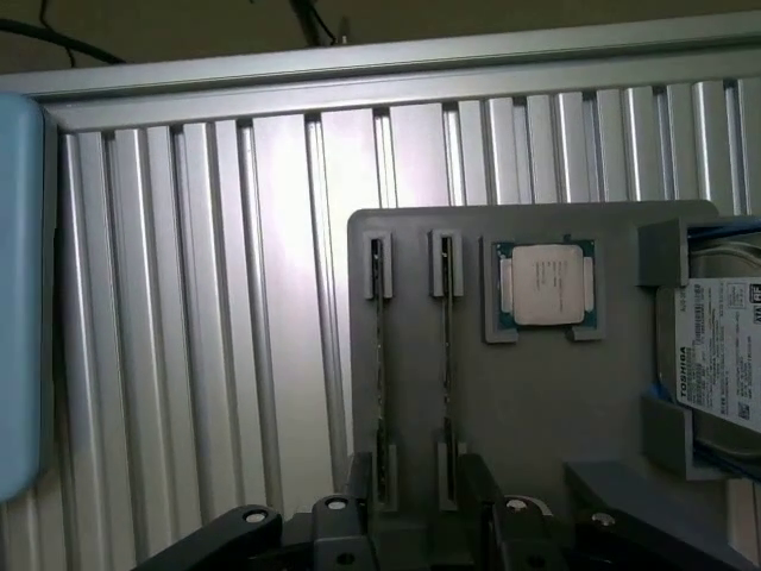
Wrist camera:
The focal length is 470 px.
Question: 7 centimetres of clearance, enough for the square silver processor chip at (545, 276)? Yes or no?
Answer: yes

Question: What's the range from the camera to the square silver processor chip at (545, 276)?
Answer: approx. 245 millimetres

